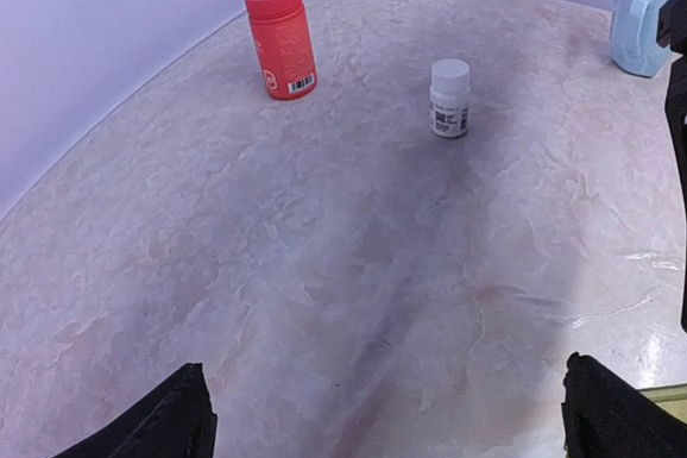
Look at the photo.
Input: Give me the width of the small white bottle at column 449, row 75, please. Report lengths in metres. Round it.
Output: Around 0.03 metres across.
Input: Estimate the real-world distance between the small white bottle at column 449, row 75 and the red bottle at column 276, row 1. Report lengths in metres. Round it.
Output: Best guess: 0.16 metres.
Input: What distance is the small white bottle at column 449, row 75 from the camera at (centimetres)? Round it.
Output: Maybe 31 centimetres.
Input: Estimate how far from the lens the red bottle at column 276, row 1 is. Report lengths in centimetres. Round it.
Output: 33 centimetres.
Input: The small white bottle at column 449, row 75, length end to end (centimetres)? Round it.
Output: around 6 centimetres
